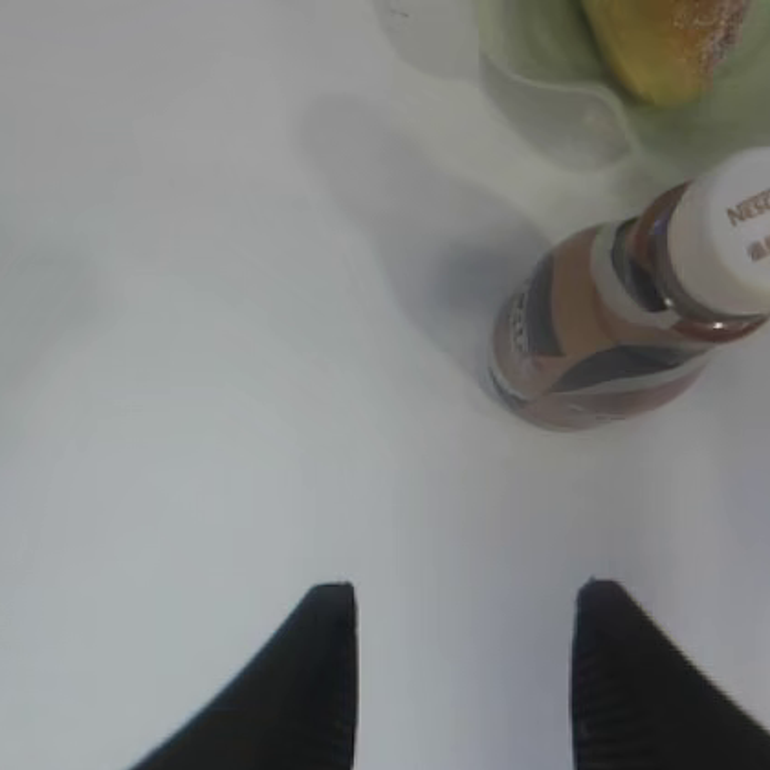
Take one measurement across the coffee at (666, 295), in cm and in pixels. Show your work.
Real span: about 4.5 cm
Endpoints: (628, 218), (702, 368)
Apparent span = sqrt((702 - 628)^2 + (368 - 218)^2) = 167 px
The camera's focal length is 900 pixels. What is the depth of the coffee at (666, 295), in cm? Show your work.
Distance from the camera = focal length * real span / apparent span = 900 * 4.5 / 167 = 24.3 cm
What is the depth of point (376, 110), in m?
0.347
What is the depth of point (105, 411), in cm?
31.8
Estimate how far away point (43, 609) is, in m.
0.306
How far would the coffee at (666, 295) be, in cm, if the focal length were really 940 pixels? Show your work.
Distance from the camera = focal length * real span / apparent span = 940 * 4.5 / 167 = 25.3 cm
